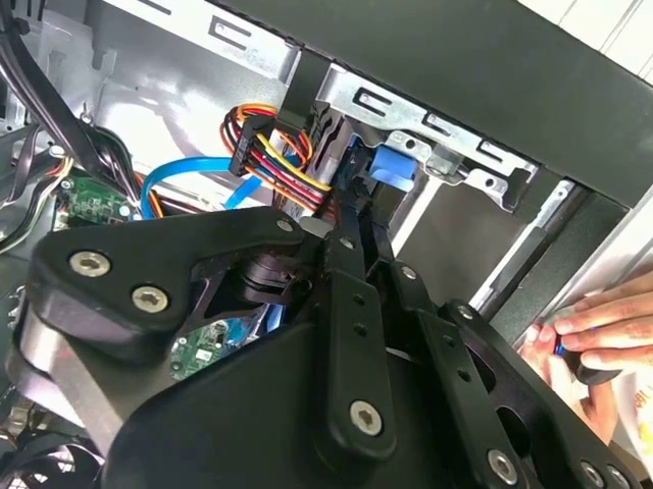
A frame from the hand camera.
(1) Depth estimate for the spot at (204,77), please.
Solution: Around 27.5 centimetres.
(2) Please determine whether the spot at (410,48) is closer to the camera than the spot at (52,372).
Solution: No.
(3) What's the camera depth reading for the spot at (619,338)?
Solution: Around 34.1 centimetres.
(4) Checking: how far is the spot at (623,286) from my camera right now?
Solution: Around 36.8 centimetres.
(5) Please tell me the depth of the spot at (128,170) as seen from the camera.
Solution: Around 22.8 centimetres.
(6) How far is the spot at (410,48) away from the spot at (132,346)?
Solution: Around 10.7 centimetres.
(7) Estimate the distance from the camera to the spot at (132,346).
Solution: Around 6.5 centimetres.
